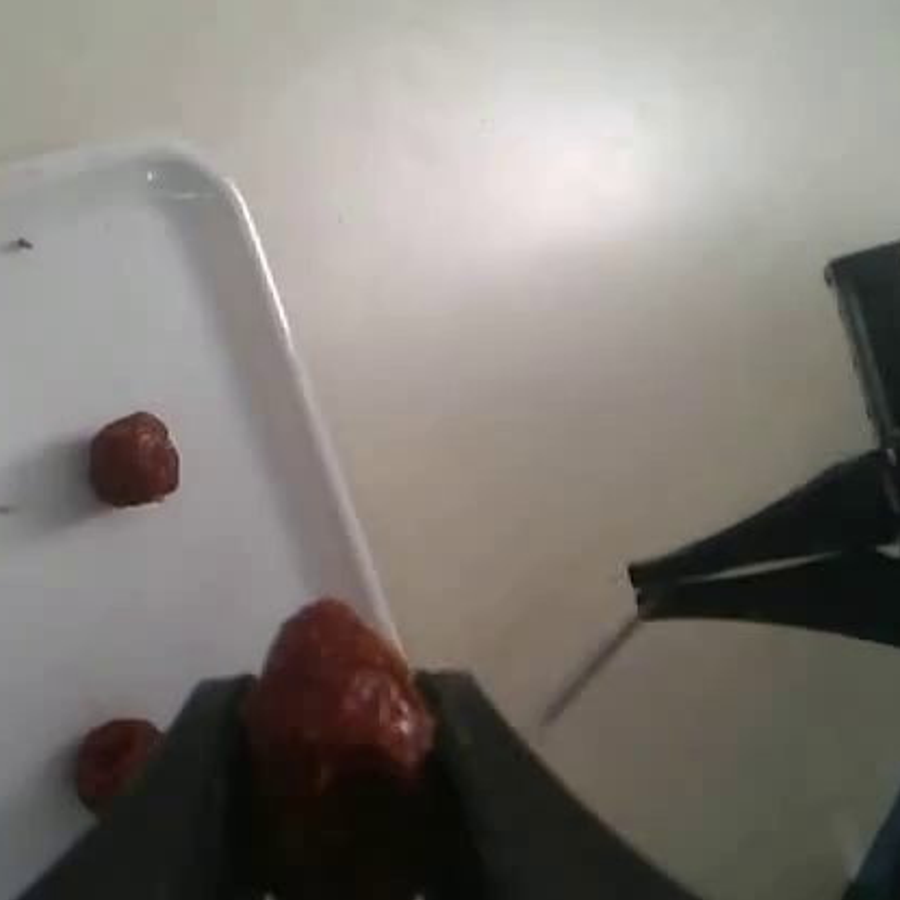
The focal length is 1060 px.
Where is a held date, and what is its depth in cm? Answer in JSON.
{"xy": [335, 768], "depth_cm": 10.0}
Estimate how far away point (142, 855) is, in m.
0.081
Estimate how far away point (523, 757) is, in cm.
9.5
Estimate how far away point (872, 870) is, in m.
0.602
